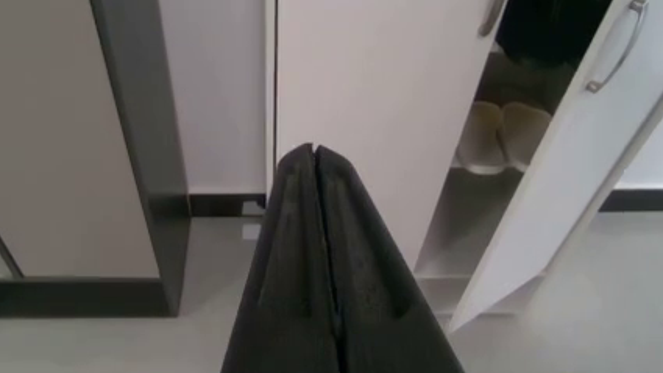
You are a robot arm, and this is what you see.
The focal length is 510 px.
Of the two, point (465,339) and point (596,163), the farther is point (465,339).
Measured point to point, point (596,163) and point (259,47) are 52.0 centimeters apart.
The distance from the camera to point (259,47) is 83.5 centimeters.
The nearer to the camera, of point (620,300) and point (418,258), is point (418,258).
The Euclidean distance from point (138,166) to point (418,258) measures 50.3 centimeters.
The distance between the lens and point (60,283) is 85.6 centimeters.
From the lens, point (138,166) is about 65.2 centimeters away.
The distance of point (465,339) from point (620,300) is about 33.7 centimeters.
